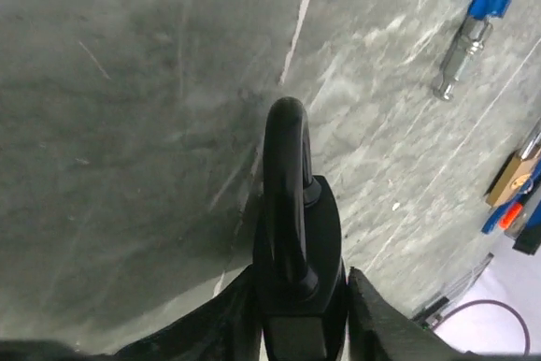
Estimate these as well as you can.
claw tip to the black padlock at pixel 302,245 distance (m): 0.055
